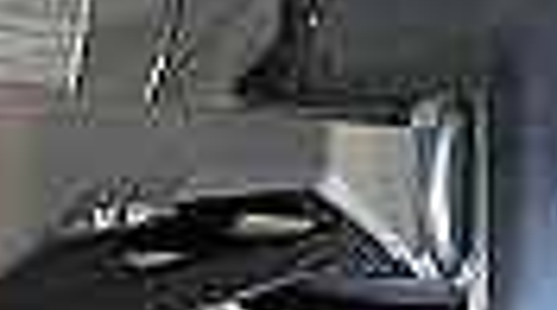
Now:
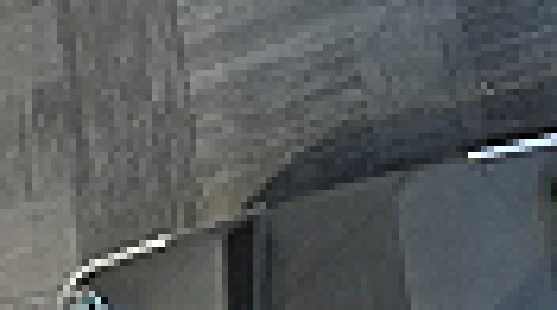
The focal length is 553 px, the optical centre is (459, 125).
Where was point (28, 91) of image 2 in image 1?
out of view
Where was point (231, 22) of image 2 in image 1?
out of view
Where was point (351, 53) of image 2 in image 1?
out of view
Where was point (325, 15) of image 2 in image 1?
out of view
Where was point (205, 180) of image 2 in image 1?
out of view
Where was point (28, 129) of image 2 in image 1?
out of view
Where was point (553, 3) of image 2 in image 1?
out of view
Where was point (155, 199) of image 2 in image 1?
out of view
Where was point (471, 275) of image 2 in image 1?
out of view
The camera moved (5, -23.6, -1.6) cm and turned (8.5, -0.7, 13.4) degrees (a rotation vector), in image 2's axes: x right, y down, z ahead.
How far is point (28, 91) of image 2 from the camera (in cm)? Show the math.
In image 1: out of view, so can't triangulate
Depth ≈ 105.0 cm
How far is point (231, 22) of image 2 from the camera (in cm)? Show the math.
In image 1: out of view, so can't triangulate
Depth ≈ 92.3 cm
